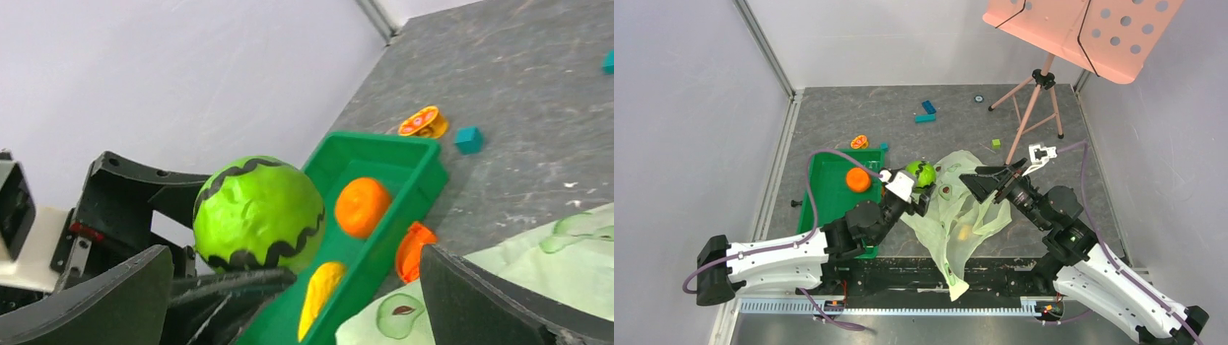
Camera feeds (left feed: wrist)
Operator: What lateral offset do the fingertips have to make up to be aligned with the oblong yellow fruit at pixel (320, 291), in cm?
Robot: Right 2.7 centimeters
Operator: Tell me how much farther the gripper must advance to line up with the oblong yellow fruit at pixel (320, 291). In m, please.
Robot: 0.170 meters
